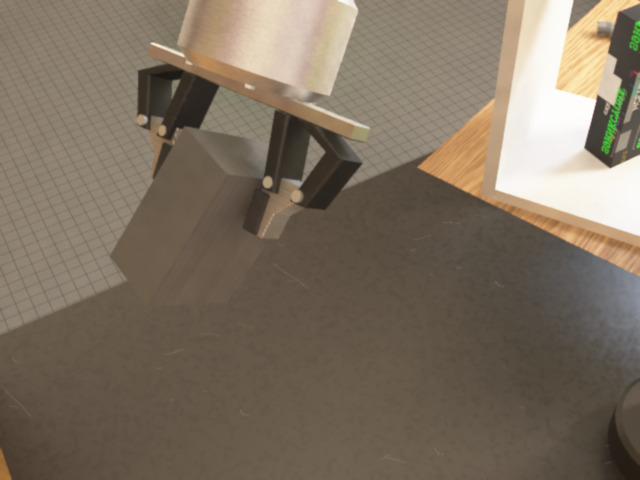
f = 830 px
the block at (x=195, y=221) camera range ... 12.4 inches
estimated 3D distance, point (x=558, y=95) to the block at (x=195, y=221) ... 27.9 inches
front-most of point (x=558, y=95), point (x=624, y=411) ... point (x=624, y=411)
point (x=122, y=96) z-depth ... 84.6 inches
